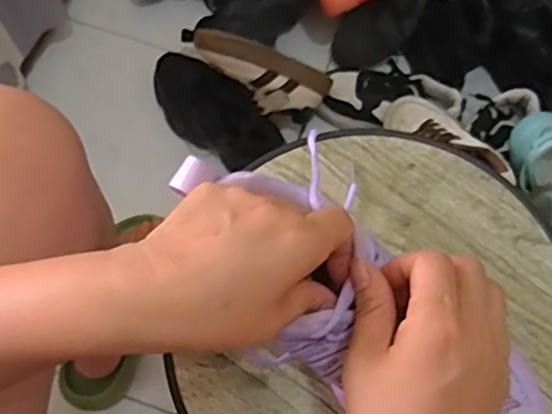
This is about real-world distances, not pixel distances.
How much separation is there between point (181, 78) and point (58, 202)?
51.3 cm

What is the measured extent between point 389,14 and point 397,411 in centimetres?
71.8

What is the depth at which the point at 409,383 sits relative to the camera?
0.903 feet

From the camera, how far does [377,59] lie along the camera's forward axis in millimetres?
922

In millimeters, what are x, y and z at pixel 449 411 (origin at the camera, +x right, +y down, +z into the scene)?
(77, 91, 269)

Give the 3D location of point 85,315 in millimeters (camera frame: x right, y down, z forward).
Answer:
(-79, 46, 263)

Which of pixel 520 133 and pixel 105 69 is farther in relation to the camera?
pixel 105 69

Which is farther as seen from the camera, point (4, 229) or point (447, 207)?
point (447, 207)

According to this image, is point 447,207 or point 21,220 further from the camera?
point 447,207

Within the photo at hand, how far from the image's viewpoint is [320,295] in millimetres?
324

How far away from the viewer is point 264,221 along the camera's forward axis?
294 millimetres

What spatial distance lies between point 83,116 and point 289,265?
2.224ft

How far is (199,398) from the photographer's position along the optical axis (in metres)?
0.397

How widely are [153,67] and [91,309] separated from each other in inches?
27.33

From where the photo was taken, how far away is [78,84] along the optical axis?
0.910 m

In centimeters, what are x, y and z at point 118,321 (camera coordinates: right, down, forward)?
(-6.6, 4.9, 26.5)

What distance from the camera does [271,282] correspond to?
0.284m

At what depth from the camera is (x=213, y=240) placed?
284 millimetres

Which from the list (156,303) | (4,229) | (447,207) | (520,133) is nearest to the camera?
(156,303)

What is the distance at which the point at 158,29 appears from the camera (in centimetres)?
97.3

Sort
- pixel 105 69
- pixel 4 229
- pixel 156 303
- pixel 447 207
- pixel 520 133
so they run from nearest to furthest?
pixel 156 303, pixel 4 229, pixel 447 207, pixel 520 133, pixel 105 69

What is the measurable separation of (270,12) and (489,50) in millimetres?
305

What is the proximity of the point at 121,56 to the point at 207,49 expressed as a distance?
194 mm
